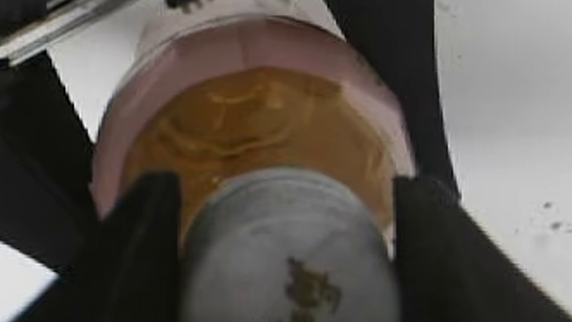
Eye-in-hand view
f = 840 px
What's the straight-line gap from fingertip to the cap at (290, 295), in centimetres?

1.7cm

